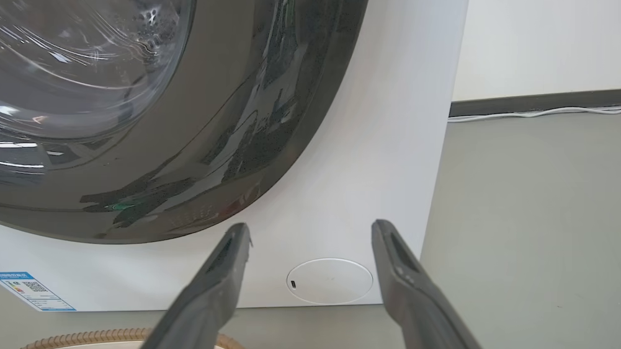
From where the camera is, is the spot at pixel (540, 220) the more distant one compared to the round cover near (329, 281)? Write 1 for yes and 0 for no.
1

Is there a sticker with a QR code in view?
Yes, at the lower left.

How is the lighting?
The scene is evenly and brightly lit, with reflections on the glossy dark door.

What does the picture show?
A gripper's two dark fingers are in front of the lower part of a white front-loading washing machine on a plain grey floor, with a woven rim at the bottom edge.

I need the actual distance from the round cover near (329, 281) to the spot at pixel (594, 107), not the on-screen one.
0.786 m.

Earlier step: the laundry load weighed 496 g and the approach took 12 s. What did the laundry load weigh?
The laundry load weighed 496 g.

